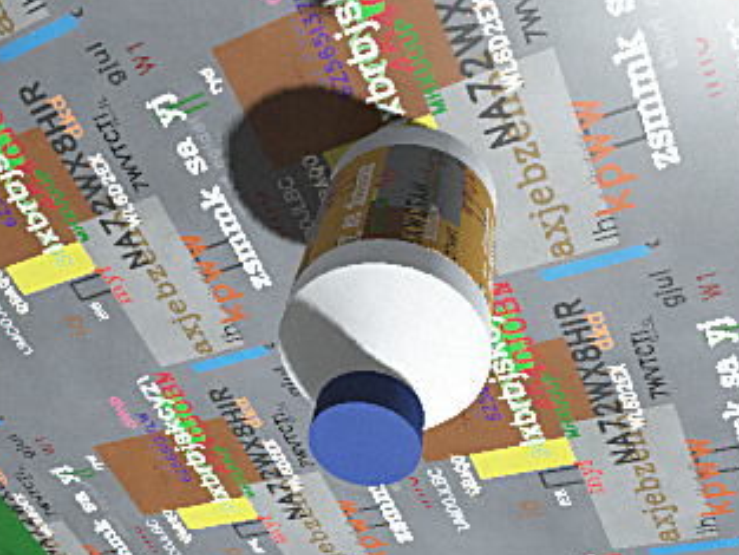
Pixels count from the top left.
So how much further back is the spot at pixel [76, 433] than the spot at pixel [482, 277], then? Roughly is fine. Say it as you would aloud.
One hundred sixty-four millimetres
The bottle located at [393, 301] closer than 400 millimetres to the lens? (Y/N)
Y
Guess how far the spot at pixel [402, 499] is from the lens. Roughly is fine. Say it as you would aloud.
Four hundred forty millimetres
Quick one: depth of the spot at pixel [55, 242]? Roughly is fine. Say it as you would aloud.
Three hundred eighty-two millimetres
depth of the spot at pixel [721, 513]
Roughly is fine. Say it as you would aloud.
Four hundred eighteen millimetres
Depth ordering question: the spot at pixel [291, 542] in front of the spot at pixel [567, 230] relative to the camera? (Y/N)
N
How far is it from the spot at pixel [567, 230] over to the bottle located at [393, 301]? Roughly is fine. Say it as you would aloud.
One hundred eighteen millimetres
